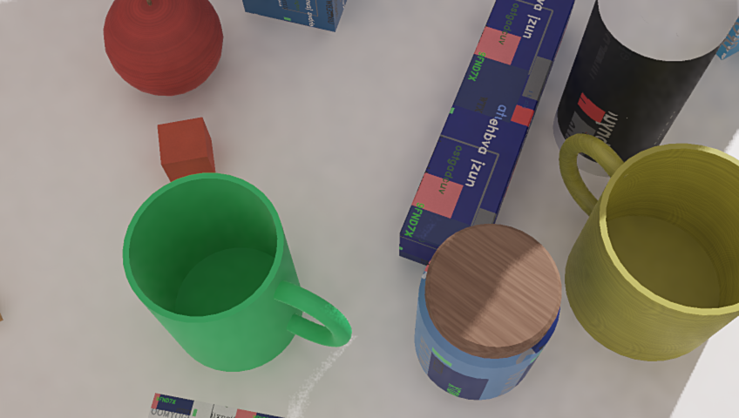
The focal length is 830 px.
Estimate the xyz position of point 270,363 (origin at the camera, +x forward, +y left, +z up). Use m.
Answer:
(0.459, 0.055, -0.085)

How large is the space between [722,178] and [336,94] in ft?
0.766

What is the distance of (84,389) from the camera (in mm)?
455

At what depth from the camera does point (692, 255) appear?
0.475 m

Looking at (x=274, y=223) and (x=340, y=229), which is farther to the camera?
(x=340, y=229)

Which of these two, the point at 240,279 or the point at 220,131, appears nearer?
the point at 240,279

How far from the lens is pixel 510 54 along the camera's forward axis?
495 millimetres

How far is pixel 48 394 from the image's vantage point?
455 mm

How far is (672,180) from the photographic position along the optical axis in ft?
1.450

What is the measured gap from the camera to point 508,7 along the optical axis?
1.669 ft

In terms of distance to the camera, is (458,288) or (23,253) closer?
(458,288)

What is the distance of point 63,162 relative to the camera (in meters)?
0.513

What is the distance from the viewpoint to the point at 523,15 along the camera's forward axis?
19.93 inches

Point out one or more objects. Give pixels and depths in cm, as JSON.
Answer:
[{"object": "box", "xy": [485, 124], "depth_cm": 47.6}, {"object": "jar", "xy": [485, 310], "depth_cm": 36.7}, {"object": "mug", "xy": [657, 245], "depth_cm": 47.8}]

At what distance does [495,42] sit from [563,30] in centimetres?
4.2

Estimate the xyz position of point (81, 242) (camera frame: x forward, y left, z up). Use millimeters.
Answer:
(491, 170, -20)

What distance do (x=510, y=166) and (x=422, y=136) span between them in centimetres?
7.2

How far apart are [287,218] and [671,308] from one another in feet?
0.732
